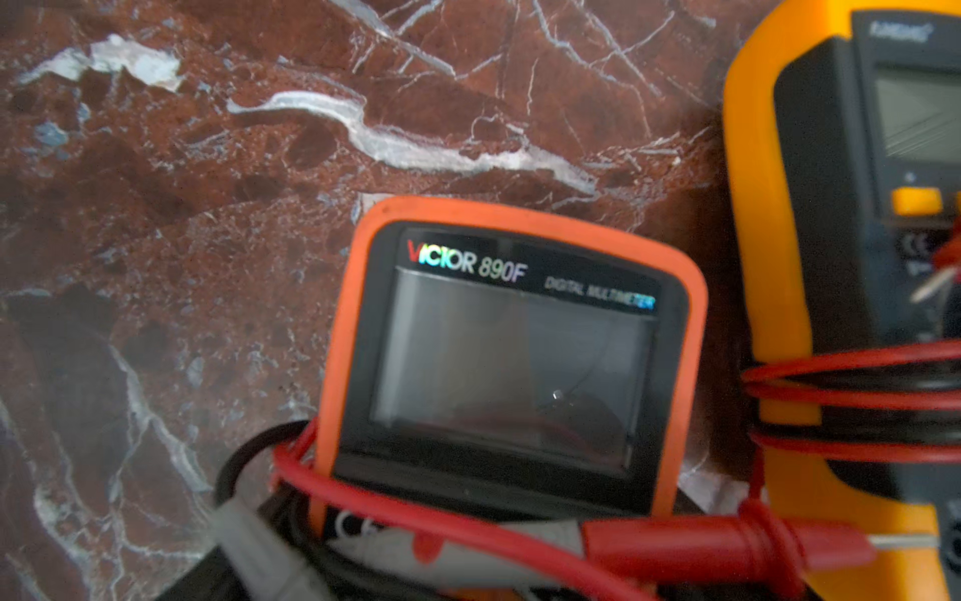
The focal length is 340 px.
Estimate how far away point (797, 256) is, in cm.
7.8
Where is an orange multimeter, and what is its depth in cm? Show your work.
Position in the image: (525, 422)
Endpoints: (331, 334), (692, 395)
Size in pixels = sqrt((692 - 331)**2 + (395 - 334)**2) = 366 px
Physical size ~ 7.3 cm
Depth = focal length * physical size / size in pixels = 340 * 7.3 / 366 = 6.8 cm
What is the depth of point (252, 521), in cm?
6.1
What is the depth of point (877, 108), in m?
0.073
